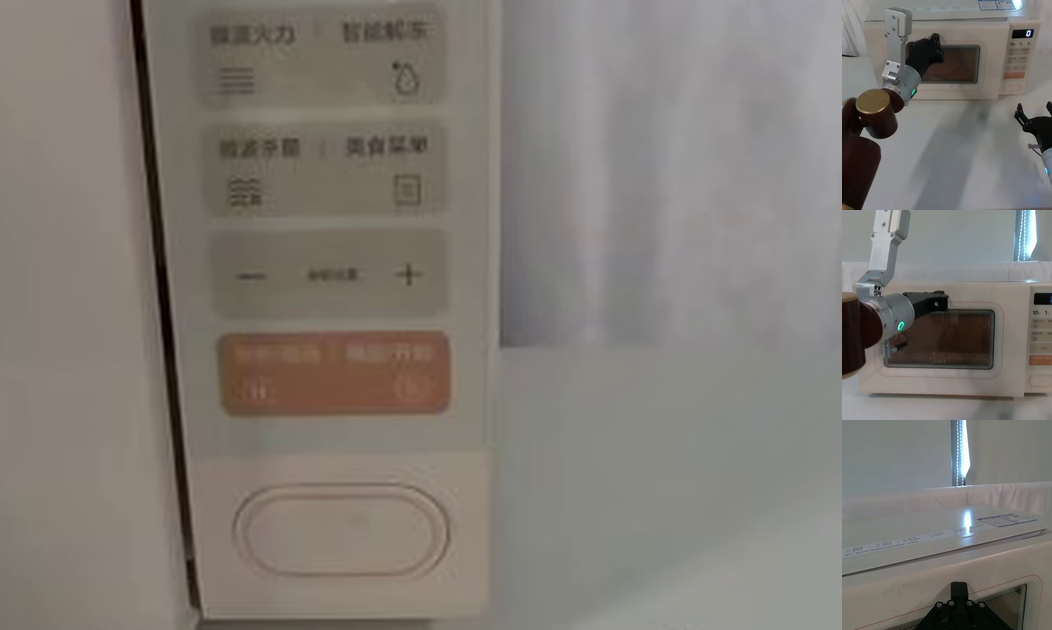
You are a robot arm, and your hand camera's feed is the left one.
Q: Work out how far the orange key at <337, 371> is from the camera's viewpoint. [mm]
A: 280mm.
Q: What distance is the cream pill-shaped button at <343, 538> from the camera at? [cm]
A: 29.7cm.
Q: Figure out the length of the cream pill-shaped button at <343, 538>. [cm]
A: 5.6cm.
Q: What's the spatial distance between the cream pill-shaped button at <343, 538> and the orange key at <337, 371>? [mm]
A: 49mm.
